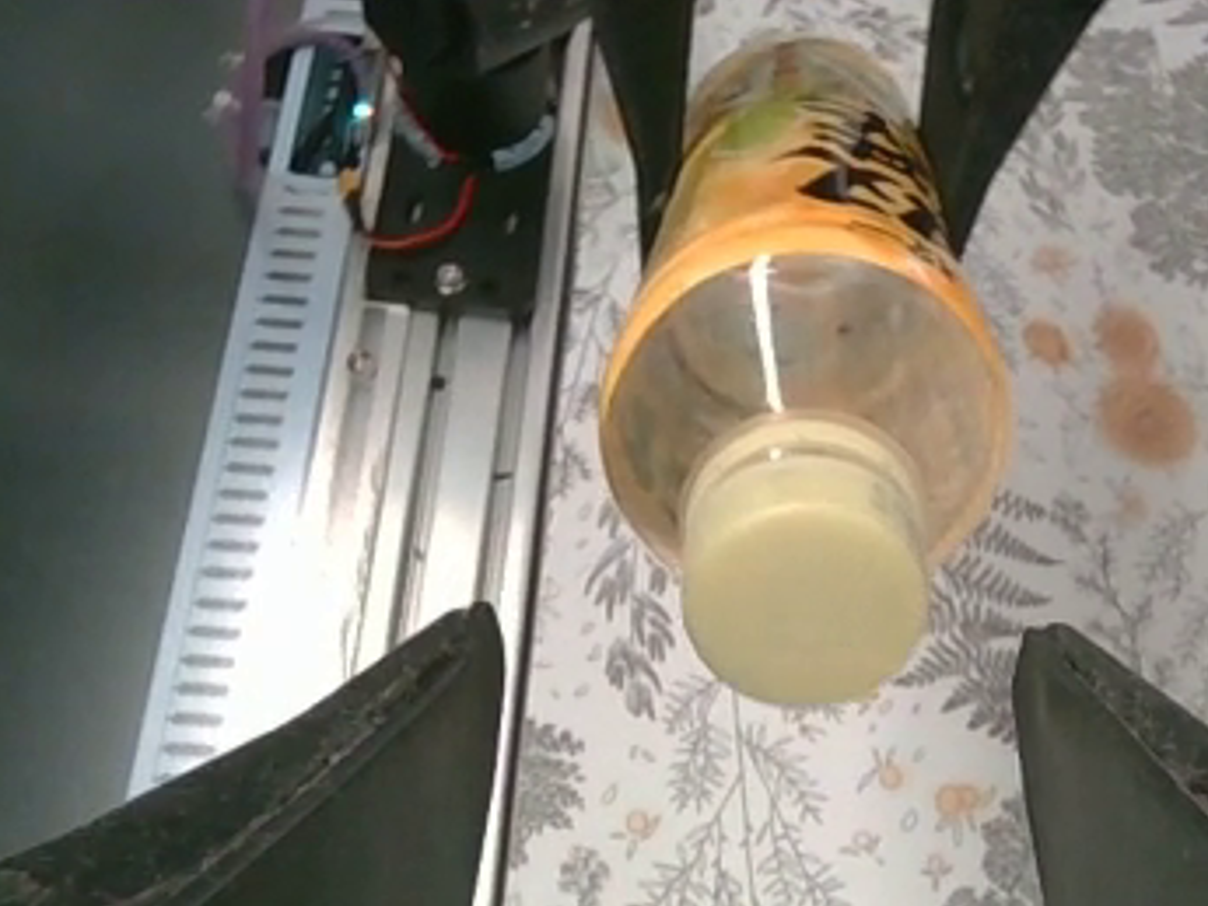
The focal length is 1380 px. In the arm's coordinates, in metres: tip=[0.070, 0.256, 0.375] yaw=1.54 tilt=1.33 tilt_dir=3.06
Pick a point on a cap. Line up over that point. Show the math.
Cap: at (796, 557)
Spot straight below the gripper: (730, 704)
Gap right in the image ≈ 0.006 m
Gap up in the image ≈ 0.014 m
Image right, in the arm's axes = (cos(yaw), sin(yaw)) = (cos(1.54), sin(1.54)) = (0.031, 1.000)
Image up, in the arm's axes = (-sin(yaw), cos(yaw)) = (-1.000, 0.031)
Move = gap right × image right + gap up × image up = 0.006 × (0.031, 1.000) + 0.014 × (-1.000, 0.031) = (-0.014, 0.006) m
New position = tip + move = (0.070, 0.256) + (-0.014, 0.006) = (0.056, 0.262) m
Length of the move = √((-0.014)² + 0.006²) = 0.015 m
Lined up before the move (within 0.02 m)? 0.015 < 0.02, so yes
